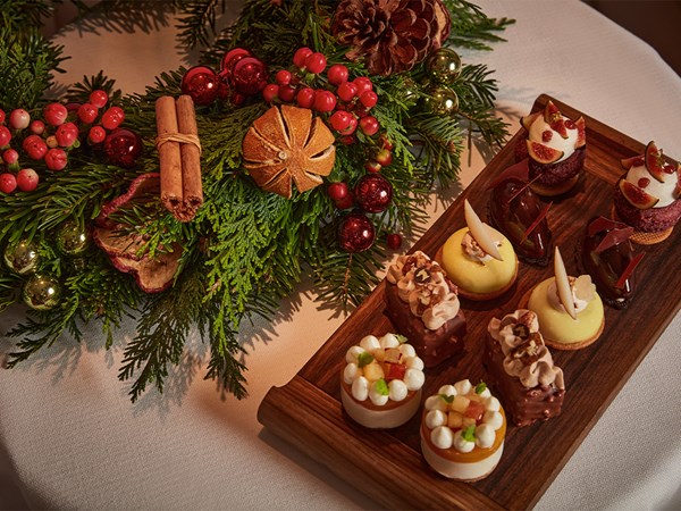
[INFO] the pastry near (522, 369) width estimate: 4 centimeters
[INFO] the white mousse cake near (463, 432) width estimate: 4 centimeters
[INFO] the yellow dome cake near (479, 259) width estimate: 4 centimeters
[INFO] length of the cinnamon stick near (190, 157): 7 centimeters
[INFO] the yellow dome cake near (479, 259) major axis length: 6 centimeters
[INFO] distance from the white mousse cake near (463, 432) to the yellow dome cake near (479, 259): 12 centimeters
[INFO] camera depth of the cinnamon stick near (190, 157): 73 centimeters
[INFO] physical length of the pastry near (522, 369): 6 centimeters
